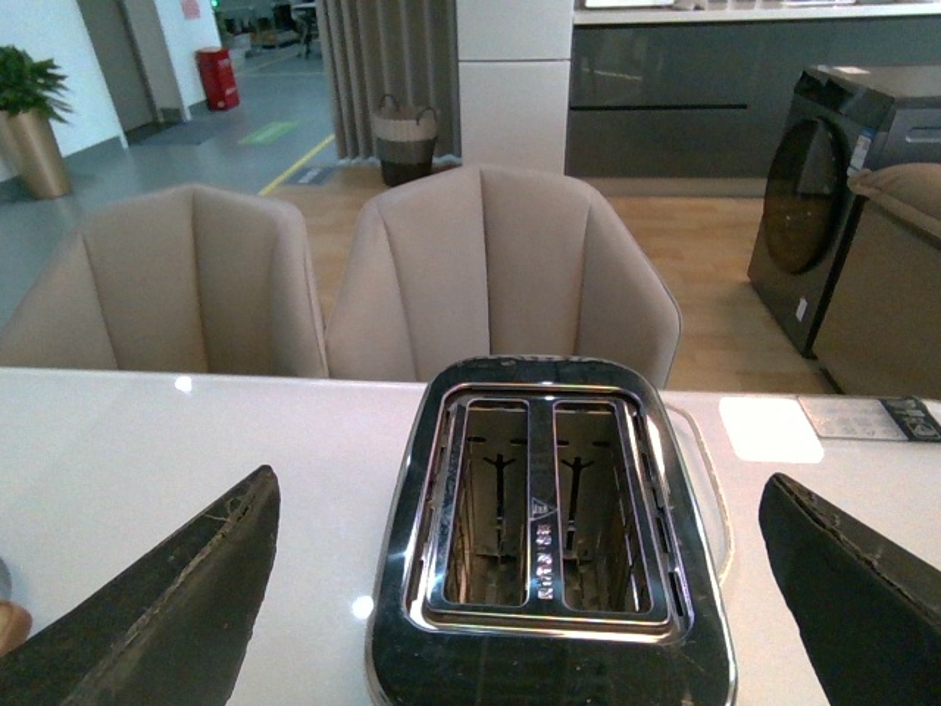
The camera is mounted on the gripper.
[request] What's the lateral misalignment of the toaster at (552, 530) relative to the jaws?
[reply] 3.1 cm right
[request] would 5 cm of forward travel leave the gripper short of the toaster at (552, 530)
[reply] Yes
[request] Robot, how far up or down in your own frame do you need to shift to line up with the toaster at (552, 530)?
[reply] 14.1 cm down
